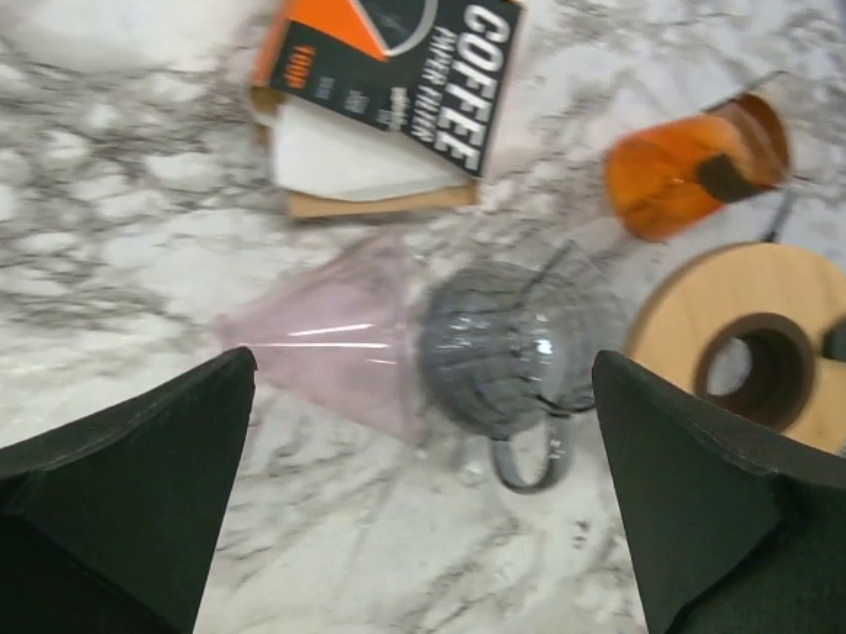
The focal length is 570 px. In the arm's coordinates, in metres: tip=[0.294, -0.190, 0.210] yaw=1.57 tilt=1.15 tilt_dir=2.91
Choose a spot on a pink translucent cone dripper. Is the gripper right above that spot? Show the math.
Pink translucent cone dripper: pixel (328, 342)
Going straight down, the gripper lands at: (276, 393)
Gap right in the picture ≈ 0.028 m
Gap up in the picture ≈ 0.030 m
Picture right, in the arm's axes = (cos(yaw), sin(yaw)) = (cos(1.57), sin(1.57)) = (0.001, 1.000)
Picture up, in the arm's axes = (-sin(yaw), cos(yaw)) = (-1.000, 0.001)
Move = gap right × picture right + gap up × picture up = 0.028 × (0.001, 1.000) + 0.030 × (-1.000, 0.001) = (-0.030, 0.028) m
Target = tip + move = (0.294, -0.190) + (-0.030, 0.028) = (0.264, -0.162) m
Length of the move = √((-0.030)² + 0.028²) = 0.041 m
Lined up (within 0.02 m)? 0.041 ≥ 0.02, so no
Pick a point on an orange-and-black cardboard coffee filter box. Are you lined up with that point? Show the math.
Orange-and-black cardboard coffee filter box: pixel (401, 65)
Going straight down, the gripper lands at: (276, 393)
Gap right in the picture ≈ 0.045 m
Gap up in the picture ≈ 0.181 m
Picture right, in the arm's axes = (cos(yaw), sin(yaw)) = (cos(1.57), sin(1.57)) = (0.001, 1.000)
Picture up, in the arm's axes = (-sin(yaw), cos(yaw)) = (-1.000, 0.001)
Move = gap right × picture right + gap up × picture up = 0.045 × (0.001, 1.000) + 0.181 × (-1.000, 0.001) = (-0.181, 0.045) m
Target = tip + move = (0.294, -0.190) + (-0.181, 0.045) = (0.113, -0.145) m
Length of the move = √((-0.181)² + 0.045²) = 0.187 m
Lined up (within 0.02 m)? 0.187 ≥ 0.02, so no
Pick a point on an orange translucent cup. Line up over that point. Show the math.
Orange translucent cup: pixel (693, 167)
Going straight down, the gripper lands at: (276, 393)
Gap right in the picture ≈ 0.263 m
Gap up in the picture ≈ 0.159 m
Picture right, in the arm's axes = (cos(yaw), sin(yaw)) = (cos(1.57), sin(1.57)) = (0.001, 1.000)
Picture up, in the arm's axes = (-sin(yaw), cos(yaw)) = (-1.000, 0.001)
Move = gap right × picture right + gap up × picture up = 0.263 × (0.001, 1.000) + 0.159 × (-1.000, 0.001) = (-0.159, 0.263) m
Target = tip + move = (0.294, -0.190) + (-0.159, 0.263) = (0.135, 0.073) m
Length of the move = √((-0.159)² + 0.263²) = 0.307 m
Lined up before the move (within 0.02 m)? 0.307 ≥ 0.02, so no
